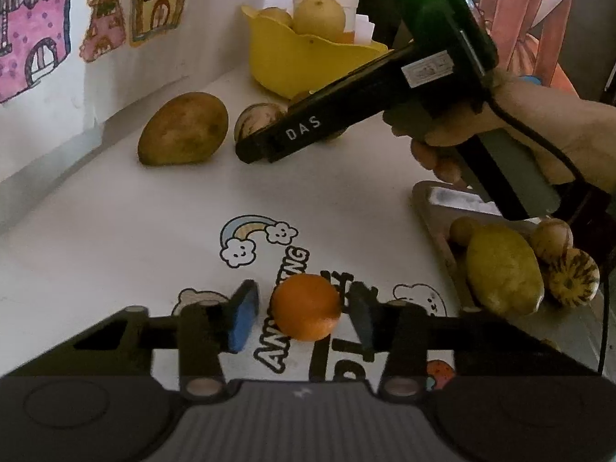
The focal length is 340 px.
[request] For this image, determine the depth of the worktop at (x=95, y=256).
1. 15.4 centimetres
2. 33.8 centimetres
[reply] 1.
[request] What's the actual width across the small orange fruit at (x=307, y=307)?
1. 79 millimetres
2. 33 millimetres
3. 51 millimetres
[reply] 2.
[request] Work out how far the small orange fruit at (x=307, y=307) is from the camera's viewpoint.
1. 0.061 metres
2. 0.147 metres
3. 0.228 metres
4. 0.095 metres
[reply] 2.
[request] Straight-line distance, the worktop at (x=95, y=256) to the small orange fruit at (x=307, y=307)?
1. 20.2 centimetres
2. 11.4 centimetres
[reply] 2.
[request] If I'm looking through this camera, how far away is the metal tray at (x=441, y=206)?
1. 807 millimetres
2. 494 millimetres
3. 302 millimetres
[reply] 3.
